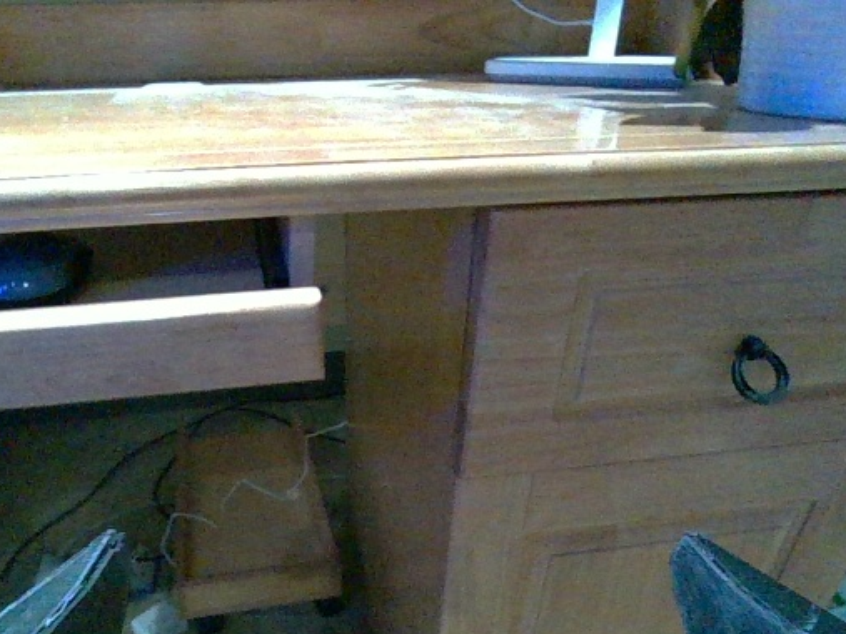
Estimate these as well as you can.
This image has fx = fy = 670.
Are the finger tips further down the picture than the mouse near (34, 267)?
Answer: yes
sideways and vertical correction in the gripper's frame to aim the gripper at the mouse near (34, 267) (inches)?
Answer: left 6.6 inches, then down 1.5 inches
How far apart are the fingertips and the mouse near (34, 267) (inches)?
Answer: approx 12.2 inches
